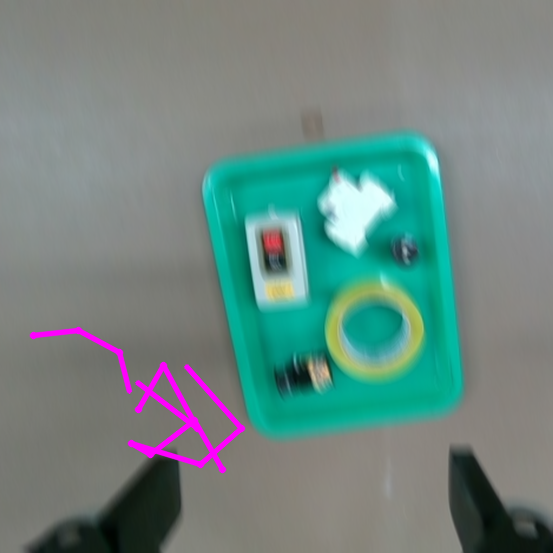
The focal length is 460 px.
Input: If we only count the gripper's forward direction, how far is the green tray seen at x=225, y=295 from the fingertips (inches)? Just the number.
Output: 14.4
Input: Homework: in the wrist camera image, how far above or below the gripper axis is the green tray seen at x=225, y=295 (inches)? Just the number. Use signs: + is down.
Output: -0.9
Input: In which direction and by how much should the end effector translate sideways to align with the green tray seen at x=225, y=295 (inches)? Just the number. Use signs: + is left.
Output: +5.1
